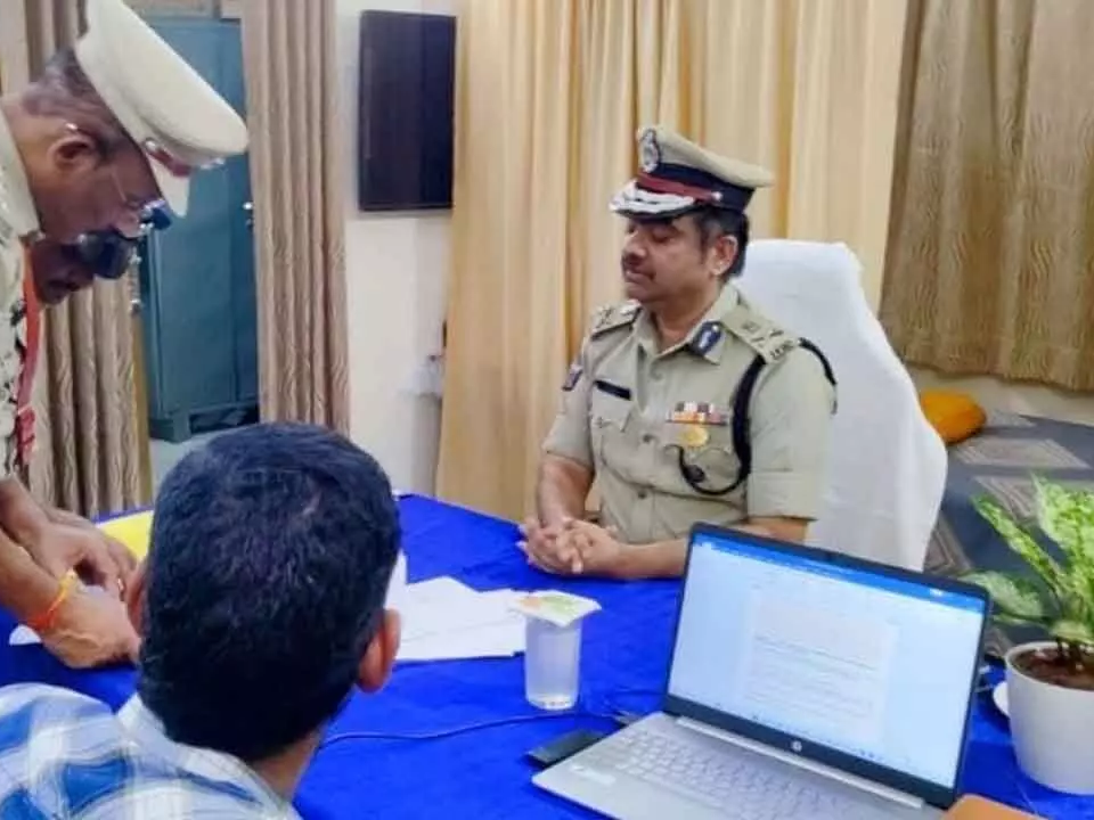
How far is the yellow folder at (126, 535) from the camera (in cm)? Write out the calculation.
Opposite edges: (97, 526), (151, 526)
Real size: about 9.0 cm
Size in pixels = 151 - 97 = 54 px
Focal length: about 1260 px
Distance from the camera = focal length * real size / size in pixels = 1260 * 9.0 / 54 = 210.0 cm
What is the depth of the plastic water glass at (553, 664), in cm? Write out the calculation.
Opposite edges: (552, 621), (549, 711)
Real size: about 10.6 cm
Size in pixels = sqrt((552 - 549)^2 + (711 - 621)^2) = 90 px
Distance from the camera = focal length * real size / size in pixels = 1260 * 10.6 / 90 = 148.4 cm
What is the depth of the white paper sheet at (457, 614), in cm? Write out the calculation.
Opposite edges: (400, 623), (524, 616)
Real size: about 16.9 cm
Size in pixels = sqrt((524 - 400)^2 + (623 - 616)^2) = 124 px
Distance from the camera = focal length * real size / size in pixels = 1260 * 16.9 / 124 = 171.7 cm
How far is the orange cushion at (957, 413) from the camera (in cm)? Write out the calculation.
Opposite edges: (924, 414), (986, 414)
Real size: about 15.9 cm
Size in pixels = 986 - 924 = 62 px
Distance from the camera = focal length * real size / size in pixels = 1260 * 15.9 / 62 = 323.1 cm
